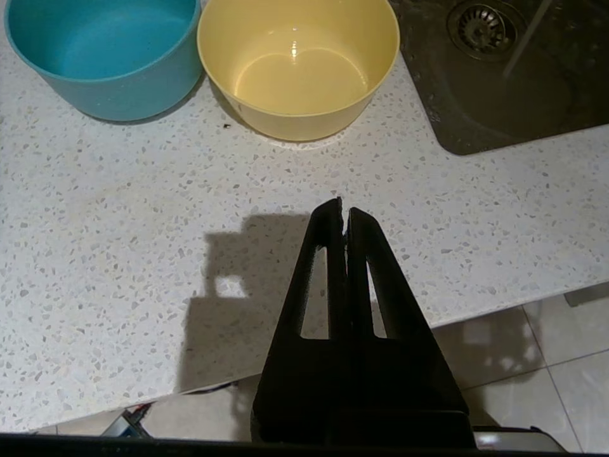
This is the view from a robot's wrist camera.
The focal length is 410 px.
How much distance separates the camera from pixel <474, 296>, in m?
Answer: Approximately 0.257 m.
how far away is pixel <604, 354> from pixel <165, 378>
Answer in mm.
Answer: Approximately 1222 mm.
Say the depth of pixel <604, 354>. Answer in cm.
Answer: Approximately 106.7 cm.
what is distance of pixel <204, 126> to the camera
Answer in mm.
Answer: Approximately 290 mm.
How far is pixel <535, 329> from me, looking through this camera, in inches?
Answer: Approximately 42.4 in.
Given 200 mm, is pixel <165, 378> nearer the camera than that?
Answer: No.
